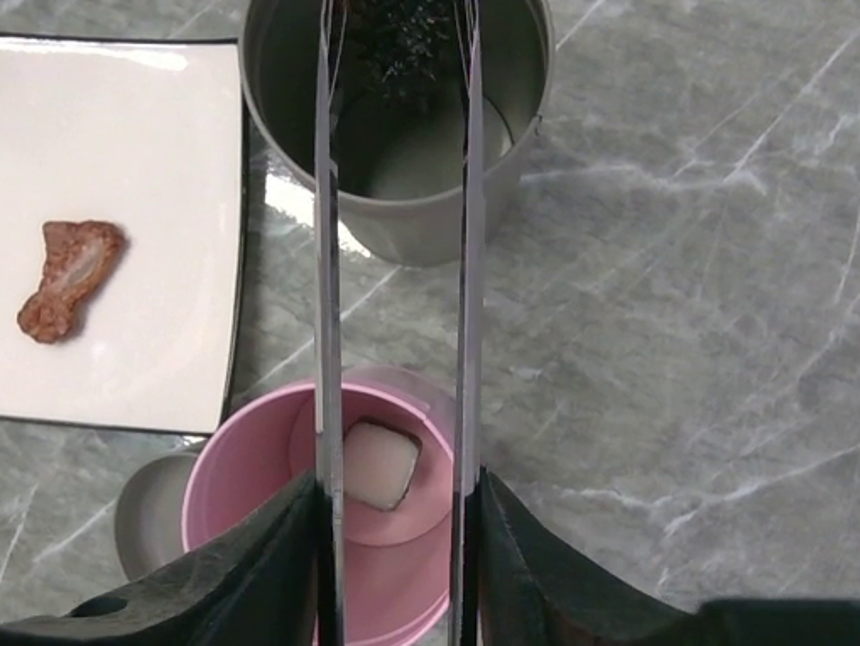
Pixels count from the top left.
gripper to the white plate seen at (9, 134): go left or go right?
left

What's the along-axis gap between the gripper tips and the white plate seen at (9, 134) (centimeters)? Leave out the unit.
27.5

